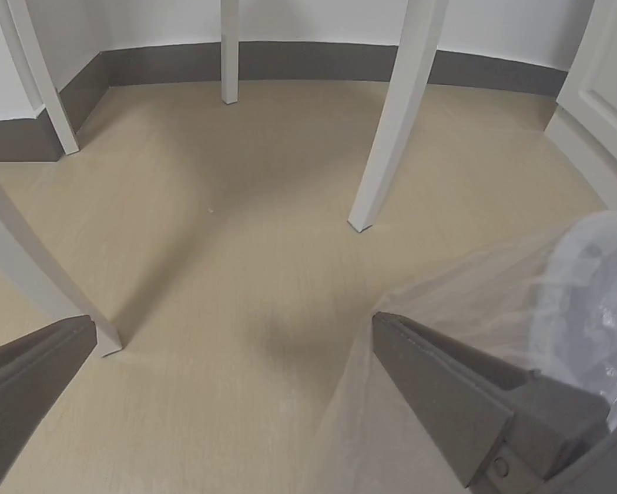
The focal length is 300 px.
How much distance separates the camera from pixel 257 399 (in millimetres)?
280

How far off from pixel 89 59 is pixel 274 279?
1.888ft

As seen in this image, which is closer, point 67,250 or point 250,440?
point 250,440

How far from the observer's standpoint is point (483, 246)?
1.408 ft

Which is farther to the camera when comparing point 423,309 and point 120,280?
point 423,309

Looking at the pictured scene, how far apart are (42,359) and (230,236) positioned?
0.322 meters

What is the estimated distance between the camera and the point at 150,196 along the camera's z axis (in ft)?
1.271

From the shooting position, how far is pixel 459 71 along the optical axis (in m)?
0.696

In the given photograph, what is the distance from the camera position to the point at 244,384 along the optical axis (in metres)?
0.285

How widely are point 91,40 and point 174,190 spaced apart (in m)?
0.425

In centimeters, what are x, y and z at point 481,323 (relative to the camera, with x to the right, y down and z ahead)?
(20.8, 9.7, 36.1)

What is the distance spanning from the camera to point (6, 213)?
0.355 ft

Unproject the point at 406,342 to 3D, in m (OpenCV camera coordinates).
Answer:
(0.028, 0.027, 0.087)

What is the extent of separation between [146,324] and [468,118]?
732 mm

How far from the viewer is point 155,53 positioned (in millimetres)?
508

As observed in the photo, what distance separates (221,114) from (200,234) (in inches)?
11.11

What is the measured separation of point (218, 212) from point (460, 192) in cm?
38.4

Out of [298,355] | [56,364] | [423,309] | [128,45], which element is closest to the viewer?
[56,364]

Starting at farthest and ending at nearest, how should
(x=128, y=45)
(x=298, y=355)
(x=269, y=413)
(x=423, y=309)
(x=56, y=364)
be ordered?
(x=128, y=45), (x=423, y=309), (x=298, y=355), (x=269, y=413), (x=56, y=364)

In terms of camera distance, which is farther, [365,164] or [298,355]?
[365,164]

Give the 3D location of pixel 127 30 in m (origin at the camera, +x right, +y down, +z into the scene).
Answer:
(-0.368, -0.448, 0.452)

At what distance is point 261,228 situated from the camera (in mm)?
390

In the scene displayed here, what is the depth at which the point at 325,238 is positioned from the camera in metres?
0.398
